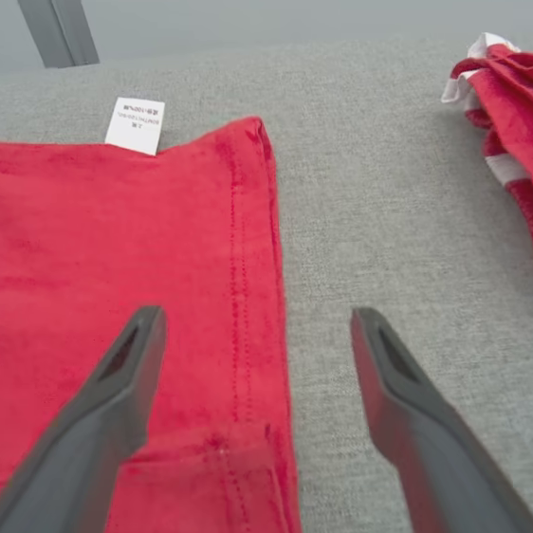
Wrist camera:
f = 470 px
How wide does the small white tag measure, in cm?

2.6

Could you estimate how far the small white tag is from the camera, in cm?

24.2

